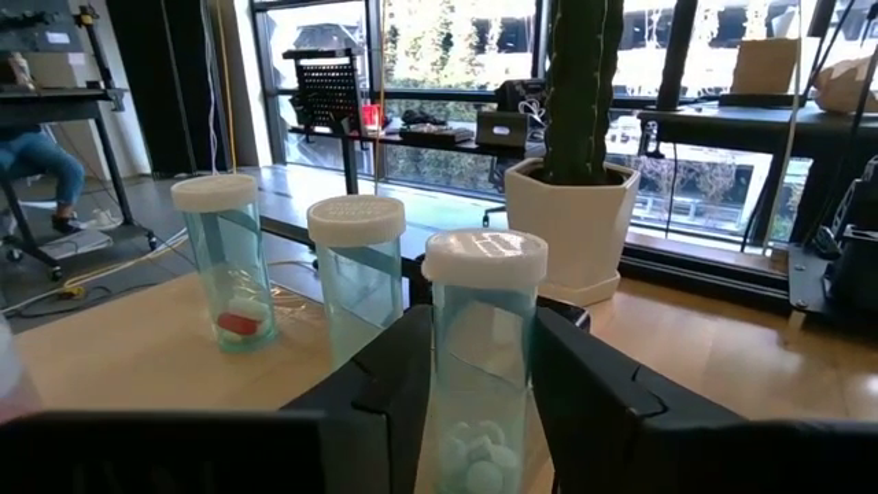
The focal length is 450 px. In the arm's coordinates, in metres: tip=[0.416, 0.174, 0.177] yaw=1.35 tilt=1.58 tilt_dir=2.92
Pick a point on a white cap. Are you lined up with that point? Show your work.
White cap: pixel (489, 260)
Where the gripper would land if lowered vertically: (484, 328)
Error right in the image ≈ -0.001 m
Error up in the image ≈ -0.017 m (measured in the arm's xy plane; from this camera angle, the point appears above the landing spot)
Image right, in the arm's axes = (cos(yaw), sin(yaw)) = (cos(1.35), sin(1.35)) = (0.219, 0.976)
Image up, in the arm's axes = (-sin(yaw), cos(yaw)) = (-0.976, 0.219)
Move = error right * image right + error up * image up = -0.001 * (0.219, 0.976) + (-0.017) * (-0.976, 0.219) = (0.016, -0.005) m
New position = tip + move = (0.416, 0.174) + (0.016, -0.005) = (0.432, 0.169) m
Distance to move = sqrt(0.016^2 + (-0.005)^2) = 0.017 m
Lined up (within 0.02 m)? 0.017 < 0.02, so yes
